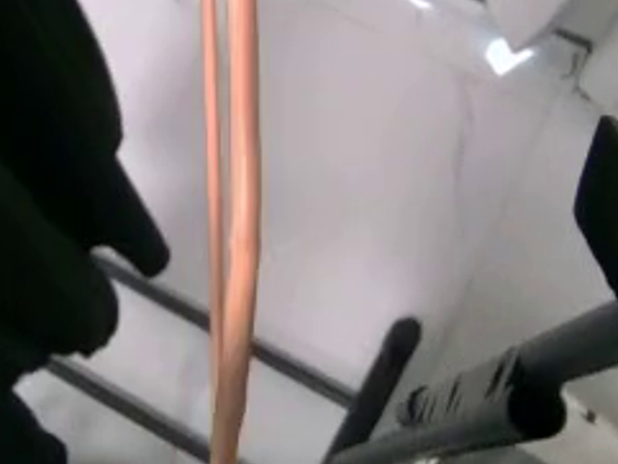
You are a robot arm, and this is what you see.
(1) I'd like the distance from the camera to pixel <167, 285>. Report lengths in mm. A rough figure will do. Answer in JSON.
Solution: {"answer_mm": 1099}
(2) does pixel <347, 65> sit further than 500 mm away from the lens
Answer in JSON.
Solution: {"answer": true}
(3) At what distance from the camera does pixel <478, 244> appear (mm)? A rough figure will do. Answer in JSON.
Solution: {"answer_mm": 1162}
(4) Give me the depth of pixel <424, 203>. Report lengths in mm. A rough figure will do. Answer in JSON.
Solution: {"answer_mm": 1171}
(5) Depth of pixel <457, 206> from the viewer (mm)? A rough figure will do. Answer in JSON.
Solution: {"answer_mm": 1174}
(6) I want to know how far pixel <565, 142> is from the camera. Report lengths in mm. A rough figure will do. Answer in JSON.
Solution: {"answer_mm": 1214}
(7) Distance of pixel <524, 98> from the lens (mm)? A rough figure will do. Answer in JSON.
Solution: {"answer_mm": 1227}
